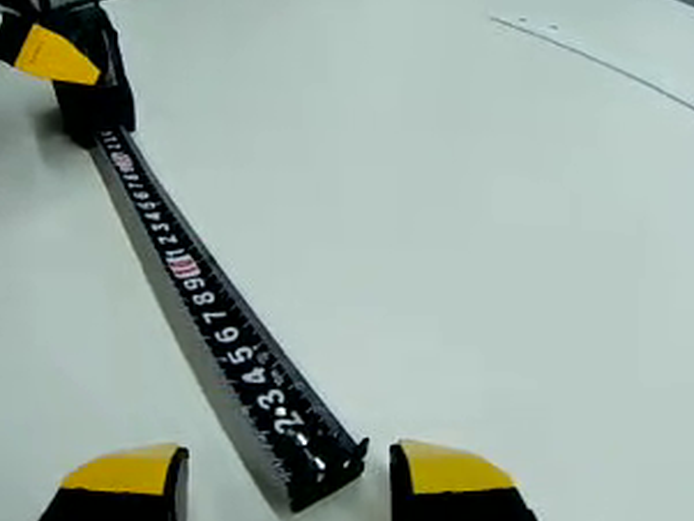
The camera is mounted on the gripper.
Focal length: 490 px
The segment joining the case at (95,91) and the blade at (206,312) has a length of 0.176 metres.
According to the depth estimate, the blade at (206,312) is 0.166 metres from the camera.
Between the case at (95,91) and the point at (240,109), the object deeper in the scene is the point at (240,109).
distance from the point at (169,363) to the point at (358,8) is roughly 0.437 metres
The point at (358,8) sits 0.470 metres from the camera.
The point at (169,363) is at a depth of 0.166 metres.
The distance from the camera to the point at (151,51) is 0.387 metres.
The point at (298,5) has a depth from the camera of 0.482 metres.
